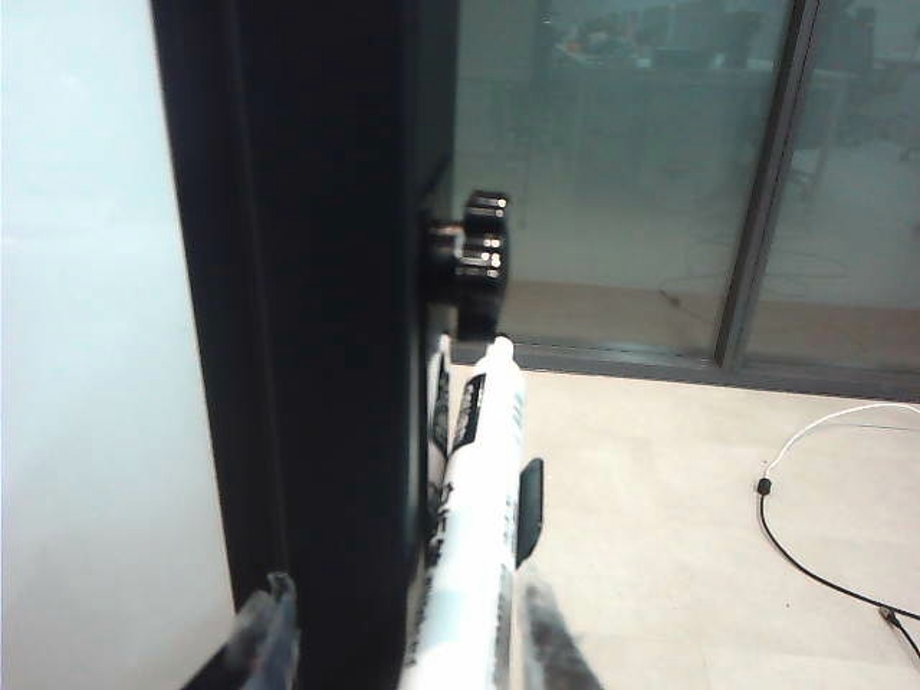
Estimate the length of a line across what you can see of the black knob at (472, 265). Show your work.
Actual span ≈ 1.1 cm
Edge pixels: (429, 265), (508, 265)
Span in pixels = 508 - 429 = 79 px
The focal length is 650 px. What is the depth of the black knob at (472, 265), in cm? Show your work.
Depth = focal length · actual span / span in pixels = 650 · 1.1 / 79 = 9.1 cm
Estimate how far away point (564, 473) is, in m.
1.531
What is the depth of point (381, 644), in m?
0.101
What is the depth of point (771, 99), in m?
1.601
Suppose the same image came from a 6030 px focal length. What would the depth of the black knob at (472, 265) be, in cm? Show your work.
Depth = focal length · actual span / span in pixels = 6030 · 1.1 / 79 = 84.0 cm
